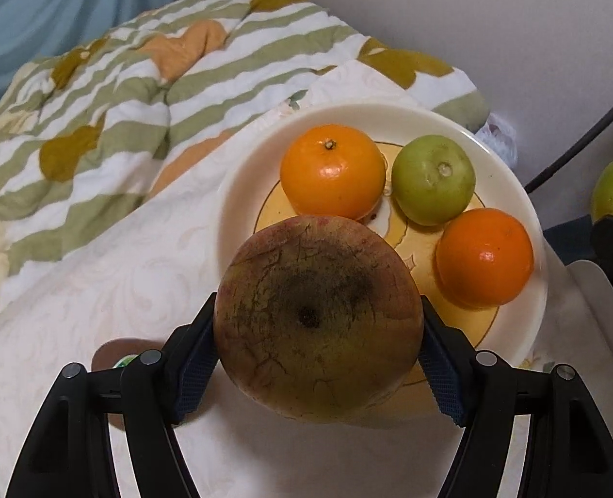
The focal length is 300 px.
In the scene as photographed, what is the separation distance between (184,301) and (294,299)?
11.4 centimetres

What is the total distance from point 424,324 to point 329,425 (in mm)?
92

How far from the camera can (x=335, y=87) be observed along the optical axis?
0.752ft

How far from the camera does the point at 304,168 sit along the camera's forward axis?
0.477 feet

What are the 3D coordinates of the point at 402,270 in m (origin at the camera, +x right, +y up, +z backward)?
(0.028, -0.007, -0.085)

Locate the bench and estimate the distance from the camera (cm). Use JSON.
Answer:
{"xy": [80, 288], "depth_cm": 16.6}

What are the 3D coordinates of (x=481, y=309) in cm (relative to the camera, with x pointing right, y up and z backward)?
(10.5, -3.9, -15.7)

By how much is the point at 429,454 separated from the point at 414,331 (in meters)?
0.12

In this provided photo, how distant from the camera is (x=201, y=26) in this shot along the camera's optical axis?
545mm

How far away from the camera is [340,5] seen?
72.8 cm

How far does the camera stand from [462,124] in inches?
15.25

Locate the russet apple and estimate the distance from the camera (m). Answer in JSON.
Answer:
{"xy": [317, 322], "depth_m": 0.076}

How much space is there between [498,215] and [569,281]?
0.339 feet

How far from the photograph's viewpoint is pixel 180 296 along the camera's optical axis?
16.8cm

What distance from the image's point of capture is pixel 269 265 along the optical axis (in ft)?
0.28

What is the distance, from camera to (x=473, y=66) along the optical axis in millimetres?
529

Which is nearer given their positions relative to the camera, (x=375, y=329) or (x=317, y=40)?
(x=375, y=329)

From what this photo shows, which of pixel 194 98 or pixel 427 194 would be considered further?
pixel 194 98
